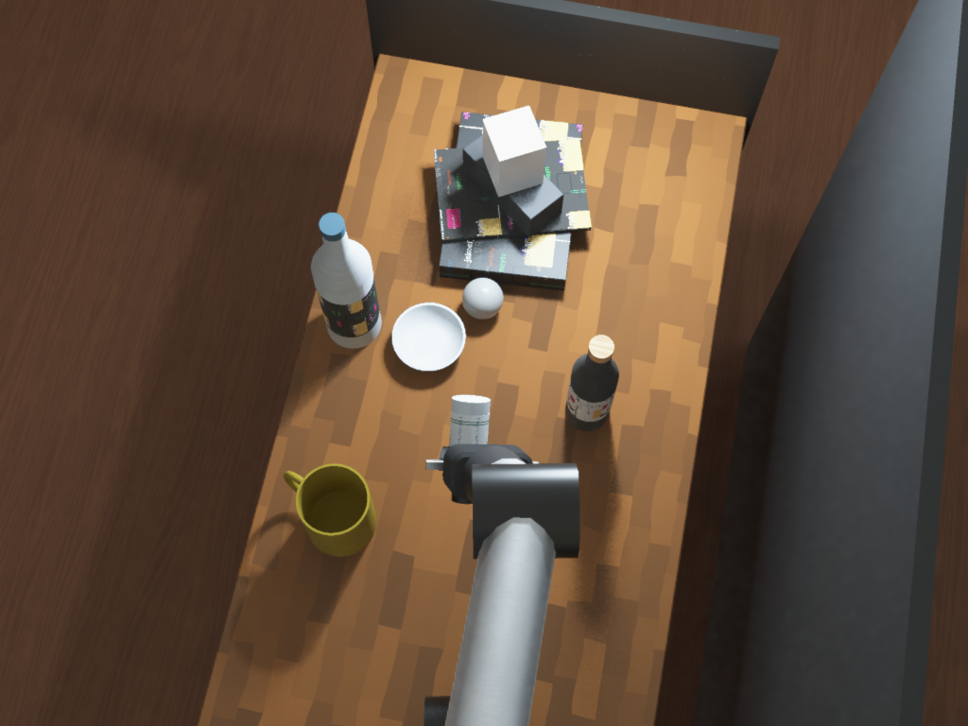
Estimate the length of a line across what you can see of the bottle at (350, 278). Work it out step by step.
True size ≈ 7.2 cm
Edges: (316, 287), (372, 273)
Size in pixels = √((372 - 316)² + (287 - 273)²) = 58 px
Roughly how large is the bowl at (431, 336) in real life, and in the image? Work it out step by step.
True size ≈ 9.8 cm
Edges: (392, 336), (464, 336)
Size in pixels = 464 - 392 = 72 px
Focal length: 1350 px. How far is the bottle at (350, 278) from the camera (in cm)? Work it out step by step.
Depth = focal length · true size / size in pixels = 1350 · 7.2 / 58 = 167.6 cm
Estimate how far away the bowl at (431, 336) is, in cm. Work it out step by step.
Depth = focal length · true size / size in pixels = 1350 · 9.8 / 72 = 183.8 cm
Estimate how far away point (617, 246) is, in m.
1.91
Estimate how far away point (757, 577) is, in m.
2.11
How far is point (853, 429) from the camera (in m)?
1.61
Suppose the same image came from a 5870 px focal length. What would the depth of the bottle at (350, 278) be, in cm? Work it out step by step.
Depth = focal length · true size / size in pixels = 5870 · 7.2 / 58 = 728.7 cm
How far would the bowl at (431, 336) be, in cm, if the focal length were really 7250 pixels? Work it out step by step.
Depth = focal length · true size / size in pixels = 7250 · 9.8 / 72 = 986.8 cm
